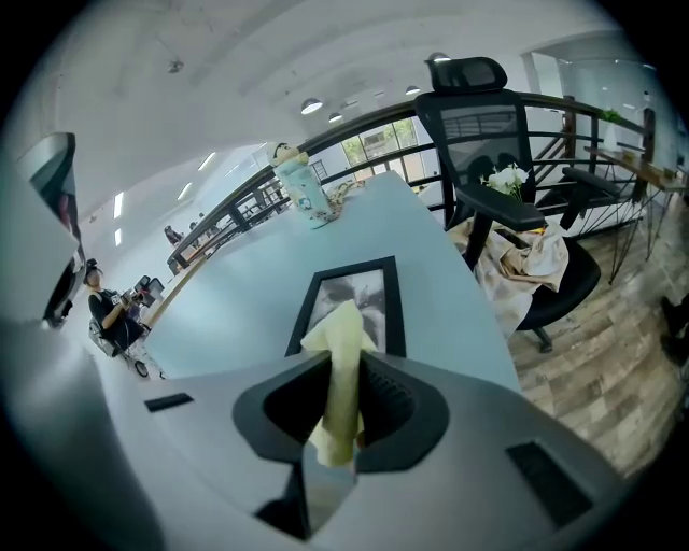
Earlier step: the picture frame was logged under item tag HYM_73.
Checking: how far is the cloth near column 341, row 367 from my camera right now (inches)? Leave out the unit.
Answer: 3.5
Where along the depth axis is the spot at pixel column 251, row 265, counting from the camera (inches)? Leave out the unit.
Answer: 15.4
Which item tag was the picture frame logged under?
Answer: The picture frame was logged under item tag HYM_73.
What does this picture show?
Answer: A gripper holds a pale yellow cloth over a light-coloured table with a black-framed picture on it, in a large indoor space.
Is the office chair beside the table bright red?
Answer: No, the office chair is black.
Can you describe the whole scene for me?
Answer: A gripper holding a yellowish cloth reaches over a pale table with a dark picture frame and a light blue container on it. A black mesh office chair with white flowers and a beige cloth on it stands to the right on a wood-look floor. Behind the table are dark railings, hanging lights and windows, and a person is seated off to the left.
